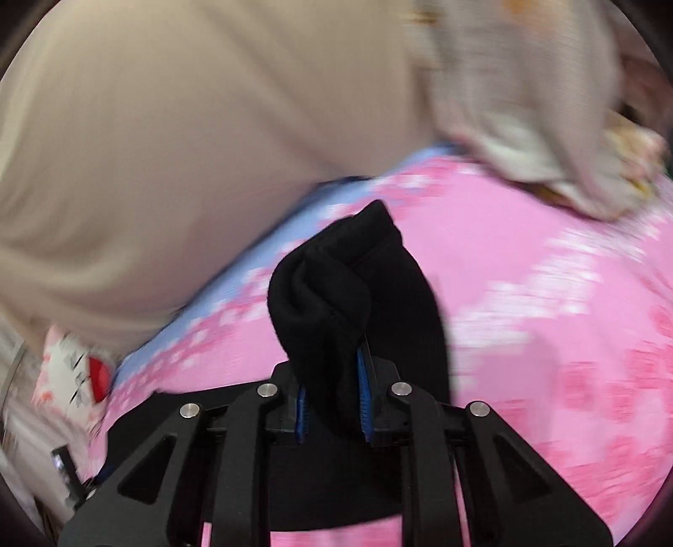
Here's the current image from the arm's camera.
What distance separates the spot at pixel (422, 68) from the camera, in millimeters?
285 mm.

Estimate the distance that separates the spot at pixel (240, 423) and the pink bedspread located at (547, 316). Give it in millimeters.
214 mm.

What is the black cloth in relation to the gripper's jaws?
Held between the jaws

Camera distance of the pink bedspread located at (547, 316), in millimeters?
152 mm.

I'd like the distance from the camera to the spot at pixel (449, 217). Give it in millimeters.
291 mm.

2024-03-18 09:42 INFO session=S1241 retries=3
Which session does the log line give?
S1241

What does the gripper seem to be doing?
It seems to be picking up or handling a piece of black fabric, perhaps to fold or tidy it.

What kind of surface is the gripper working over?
It is working over a bed covered with a patterned sheet.

